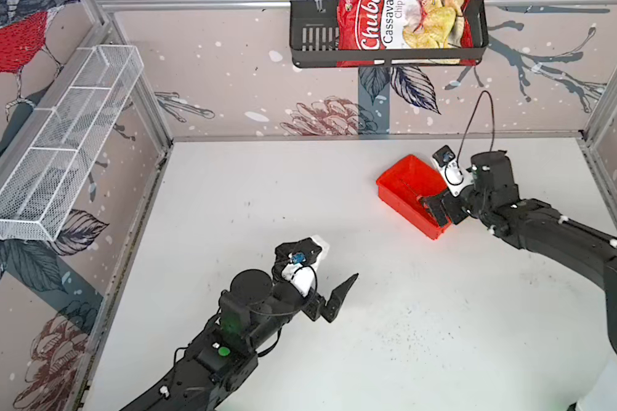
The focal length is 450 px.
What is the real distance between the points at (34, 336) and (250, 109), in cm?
68.9
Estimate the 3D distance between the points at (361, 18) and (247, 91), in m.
0.410
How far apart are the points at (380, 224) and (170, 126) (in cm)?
65.2
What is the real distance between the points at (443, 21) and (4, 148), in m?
0.801
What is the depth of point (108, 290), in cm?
99.8
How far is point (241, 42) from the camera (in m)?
1.058
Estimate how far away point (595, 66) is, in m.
1.100
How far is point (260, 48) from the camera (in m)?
1.068
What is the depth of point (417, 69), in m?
1.131
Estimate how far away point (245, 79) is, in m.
1.131
